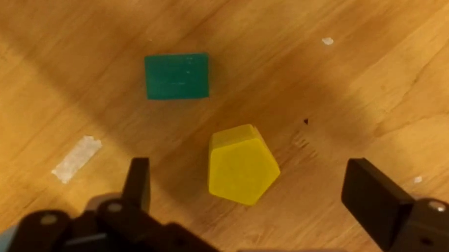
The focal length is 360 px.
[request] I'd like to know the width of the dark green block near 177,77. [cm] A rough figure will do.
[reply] around 2 centimeters
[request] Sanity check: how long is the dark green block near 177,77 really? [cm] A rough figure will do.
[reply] around 3 centimeters
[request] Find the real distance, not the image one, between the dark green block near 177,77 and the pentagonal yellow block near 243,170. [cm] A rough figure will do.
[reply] around 6 centimeters
